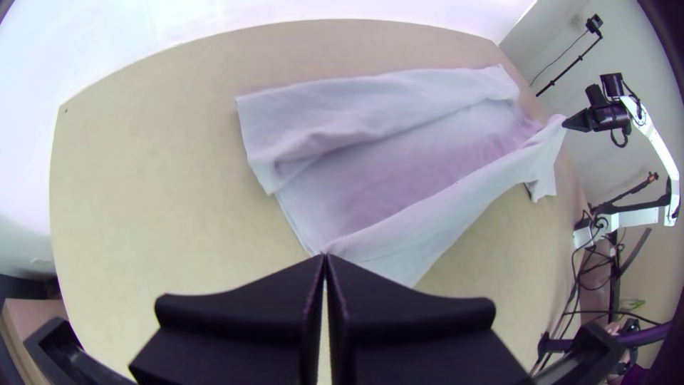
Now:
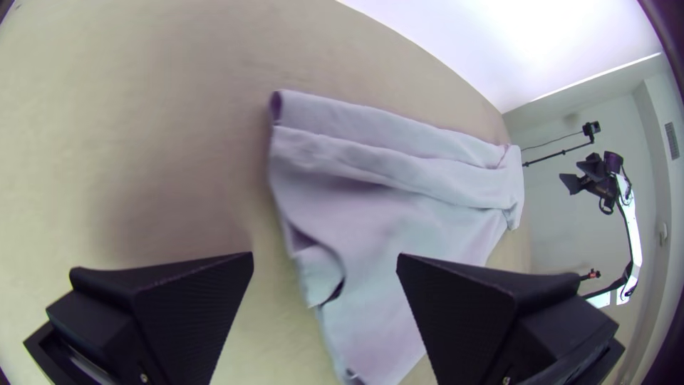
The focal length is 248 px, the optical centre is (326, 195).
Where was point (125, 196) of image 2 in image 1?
[175, 169]
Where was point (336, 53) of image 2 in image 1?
[274, 63]
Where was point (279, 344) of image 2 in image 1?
[258, 226]
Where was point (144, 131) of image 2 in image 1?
[178, 142]
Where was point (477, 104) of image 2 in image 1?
[446, 41]
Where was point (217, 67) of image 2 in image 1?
[204, 102]
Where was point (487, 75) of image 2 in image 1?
[449, 12]
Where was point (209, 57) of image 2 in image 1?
[199, 99]
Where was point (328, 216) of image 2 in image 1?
[271, 149]
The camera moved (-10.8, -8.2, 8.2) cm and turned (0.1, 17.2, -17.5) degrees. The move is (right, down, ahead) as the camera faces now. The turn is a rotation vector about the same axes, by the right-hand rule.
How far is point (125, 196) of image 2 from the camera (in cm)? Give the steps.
Match in image 1: (175, 169)
Lens distortion: too large to triangulate
Depth by eye ≈ 8.5 cm
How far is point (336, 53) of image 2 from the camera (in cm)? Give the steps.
Match in image 1: (274, 63)
Lens distortion: too large to triangulate
Depth by eye ≈ 19.2 cm
